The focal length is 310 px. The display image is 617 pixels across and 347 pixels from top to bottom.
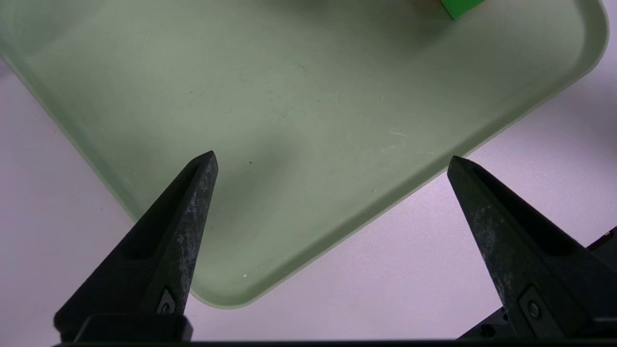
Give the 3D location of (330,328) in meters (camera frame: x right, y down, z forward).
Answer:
(0.019, 0.126, 0.255)

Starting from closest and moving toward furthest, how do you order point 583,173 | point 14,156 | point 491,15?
point 14,156 → point 491,15 → point 583,173

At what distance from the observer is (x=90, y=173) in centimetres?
22.1

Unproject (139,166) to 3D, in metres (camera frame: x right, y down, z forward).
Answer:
(-0.121, -0.007, 0.222)

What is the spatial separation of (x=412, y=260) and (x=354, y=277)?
5.1 cm

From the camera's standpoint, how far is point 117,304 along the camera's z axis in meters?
0.065

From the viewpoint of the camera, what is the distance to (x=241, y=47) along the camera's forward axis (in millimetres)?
221

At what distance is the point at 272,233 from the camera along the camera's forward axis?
9.41 inches

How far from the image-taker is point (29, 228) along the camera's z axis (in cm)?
22.0

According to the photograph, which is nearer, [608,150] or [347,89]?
[347,89]

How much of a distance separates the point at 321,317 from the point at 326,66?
0.652 feet

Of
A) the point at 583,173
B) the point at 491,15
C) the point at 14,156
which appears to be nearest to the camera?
the point at 14,156

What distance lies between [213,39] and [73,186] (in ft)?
0.476

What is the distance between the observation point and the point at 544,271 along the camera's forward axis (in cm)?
7.4

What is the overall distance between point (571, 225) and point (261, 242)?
0.271 metres

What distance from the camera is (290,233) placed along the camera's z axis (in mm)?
241

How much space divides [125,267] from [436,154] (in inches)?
9.10

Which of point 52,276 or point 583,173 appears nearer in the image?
point 52,276

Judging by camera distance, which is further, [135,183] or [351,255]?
[351,255]

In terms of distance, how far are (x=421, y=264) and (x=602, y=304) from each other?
0.202 m

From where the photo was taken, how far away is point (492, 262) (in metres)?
0.096

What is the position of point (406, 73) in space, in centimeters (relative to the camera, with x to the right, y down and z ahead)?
(7.5, -7.9, 23.7)

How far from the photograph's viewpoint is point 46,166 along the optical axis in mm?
217
